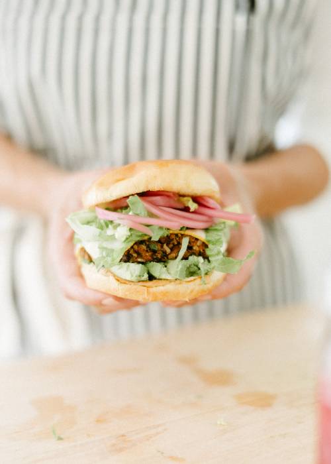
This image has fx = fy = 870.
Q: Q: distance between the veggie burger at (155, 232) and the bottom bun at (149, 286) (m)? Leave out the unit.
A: 0.042
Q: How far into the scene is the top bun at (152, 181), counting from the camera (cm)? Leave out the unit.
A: 66.8
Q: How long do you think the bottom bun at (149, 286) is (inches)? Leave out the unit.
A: 4.1
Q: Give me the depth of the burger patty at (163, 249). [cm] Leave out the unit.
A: 68.4
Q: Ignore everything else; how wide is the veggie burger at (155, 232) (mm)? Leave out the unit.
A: 109
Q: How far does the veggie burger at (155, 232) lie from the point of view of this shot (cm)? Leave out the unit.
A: 67.4
